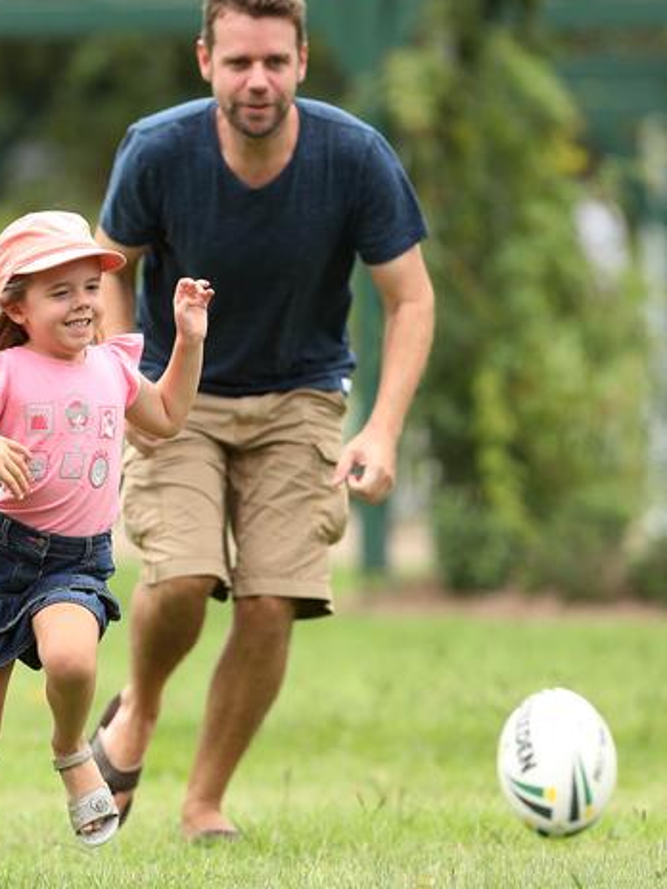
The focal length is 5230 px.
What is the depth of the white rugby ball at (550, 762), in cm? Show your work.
Opposite edges: (556, 687), (556, 838)
True size ≈ 37.6 cm
Size in pixels = 838 − 687 = 151 px
Distance = focal length × true size ÷ size in pixels = 5230 × 37.6 ÷ 151 = 1302.3 cm
